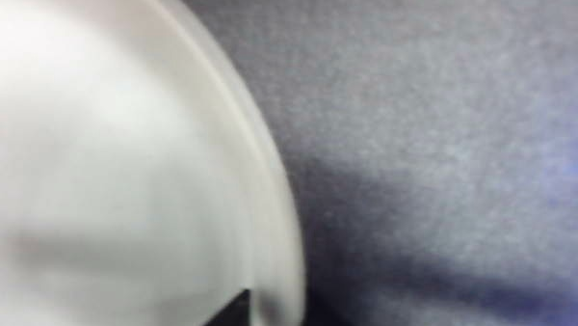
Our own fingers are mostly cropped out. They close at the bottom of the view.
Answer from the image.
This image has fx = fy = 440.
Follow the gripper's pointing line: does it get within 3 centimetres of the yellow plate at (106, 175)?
no

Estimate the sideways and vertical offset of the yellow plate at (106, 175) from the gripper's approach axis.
left: 2.1 inches, then up: 1.4 inches

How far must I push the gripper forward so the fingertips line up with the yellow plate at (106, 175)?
1.1 inches

